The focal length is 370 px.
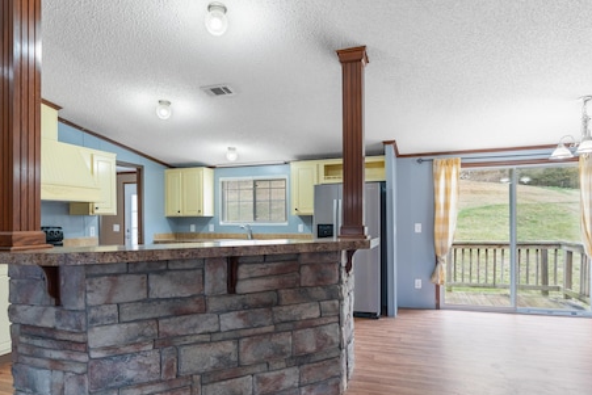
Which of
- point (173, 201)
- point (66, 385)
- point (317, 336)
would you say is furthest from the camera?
point (173, 201)

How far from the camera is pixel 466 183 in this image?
5.06 meters

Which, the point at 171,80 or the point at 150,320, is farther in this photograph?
the point at 171,80

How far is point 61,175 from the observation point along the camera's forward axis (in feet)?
11.8

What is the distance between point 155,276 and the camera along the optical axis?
1865 mm

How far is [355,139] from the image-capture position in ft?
8.77

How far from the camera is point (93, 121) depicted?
14.3ft

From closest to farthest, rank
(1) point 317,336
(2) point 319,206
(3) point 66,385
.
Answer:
(3) point 66,385
(1) point 317,336
(2) point 319,206

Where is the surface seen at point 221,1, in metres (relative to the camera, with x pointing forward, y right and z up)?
(2.39, -0.47, 1.20)

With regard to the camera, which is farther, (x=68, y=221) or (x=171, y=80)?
(x=68, y=221)

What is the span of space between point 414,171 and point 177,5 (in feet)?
12.1

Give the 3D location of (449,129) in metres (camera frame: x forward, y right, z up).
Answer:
(4.27, 1.70, 0.74)

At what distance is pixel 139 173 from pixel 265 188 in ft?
6.17

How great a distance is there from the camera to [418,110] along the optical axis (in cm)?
382

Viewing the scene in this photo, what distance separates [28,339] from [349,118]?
2323 mm

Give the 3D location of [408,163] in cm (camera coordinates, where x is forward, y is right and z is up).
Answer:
(519, 154, 45)

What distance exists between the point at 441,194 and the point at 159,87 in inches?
142

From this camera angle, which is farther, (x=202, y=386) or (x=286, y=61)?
(x=286, y=61)

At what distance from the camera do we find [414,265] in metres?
5.06

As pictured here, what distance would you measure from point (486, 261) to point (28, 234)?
17.3 ft

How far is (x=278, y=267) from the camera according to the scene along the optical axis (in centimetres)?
224

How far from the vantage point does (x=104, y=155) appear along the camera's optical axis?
14.7 ft

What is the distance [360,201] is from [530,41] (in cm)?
156
